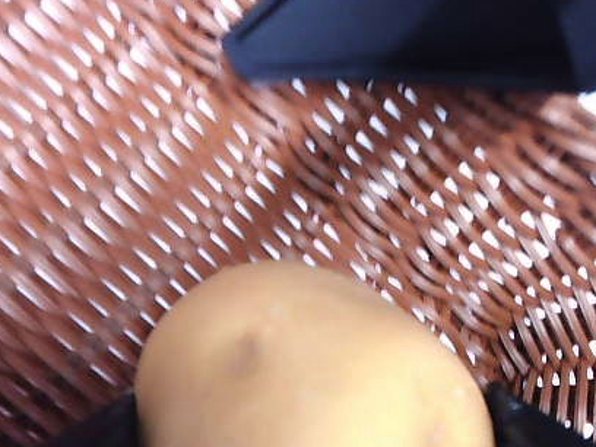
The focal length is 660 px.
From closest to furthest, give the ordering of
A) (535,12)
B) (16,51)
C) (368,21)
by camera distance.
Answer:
1. (535,12)
2. (368,21)
3. (16,51)

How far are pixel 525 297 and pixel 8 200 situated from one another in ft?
0.477

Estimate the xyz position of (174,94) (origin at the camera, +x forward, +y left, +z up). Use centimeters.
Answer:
(19.1, 3.5, 3.6)

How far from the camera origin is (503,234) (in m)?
0.186

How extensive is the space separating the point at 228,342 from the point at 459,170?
10.0cm

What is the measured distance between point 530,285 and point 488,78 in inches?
2.64

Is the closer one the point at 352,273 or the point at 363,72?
the point at 363,72

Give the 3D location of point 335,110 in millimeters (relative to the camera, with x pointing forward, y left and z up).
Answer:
(190, -11, 32)

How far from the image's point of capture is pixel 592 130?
16.6 cm

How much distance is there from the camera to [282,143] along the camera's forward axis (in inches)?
7.64

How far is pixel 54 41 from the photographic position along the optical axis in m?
0.185

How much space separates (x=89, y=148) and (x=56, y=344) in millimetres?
53

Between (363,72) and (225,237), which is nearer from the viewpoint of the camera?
(363,72)

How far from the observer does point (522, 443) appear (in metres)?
0.107

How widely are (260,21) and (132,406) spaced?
0.102 m

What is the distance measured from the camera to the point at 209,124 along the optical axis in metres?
0.192

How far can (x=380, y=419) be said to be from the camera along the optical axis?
9.8cm

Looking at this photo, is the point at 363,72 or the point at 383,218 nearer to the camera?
the point at 363,72

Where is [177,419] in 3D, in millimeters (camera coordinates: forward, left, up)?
(108, 20, -32)

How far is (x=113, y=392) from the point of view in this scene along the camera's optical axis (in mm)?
174

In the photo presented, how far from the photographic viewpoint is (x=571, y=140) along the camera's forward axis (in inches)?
6.61

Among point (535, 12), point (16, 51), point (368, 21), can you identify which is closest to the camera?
point (535, 12)

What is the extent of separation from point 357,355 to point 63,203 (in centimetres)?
10.6
